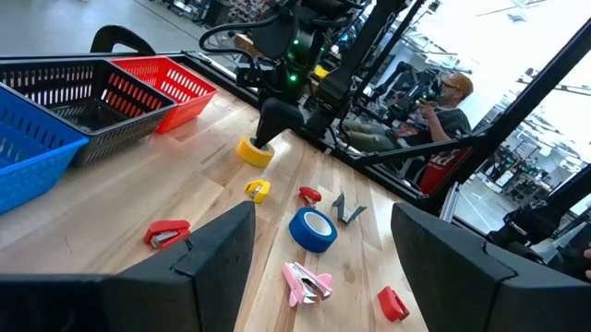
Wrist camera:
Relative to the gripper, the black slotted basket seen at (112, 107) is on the left.
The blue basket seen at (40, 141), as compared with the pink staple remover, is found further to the left in the image.
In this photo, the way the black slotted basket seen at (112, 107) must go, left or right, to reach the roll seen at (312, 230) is right.
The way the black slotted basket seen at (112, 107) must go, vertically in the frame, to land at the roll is down.
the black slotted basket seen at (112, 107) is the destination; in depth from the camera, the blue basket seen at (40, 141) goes farther
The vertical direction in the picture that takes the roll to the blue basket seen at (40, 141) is up.
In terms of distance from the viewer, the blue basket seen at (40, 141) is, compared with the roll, closer.
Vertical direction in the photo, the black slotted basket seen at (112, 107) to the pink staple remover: down.
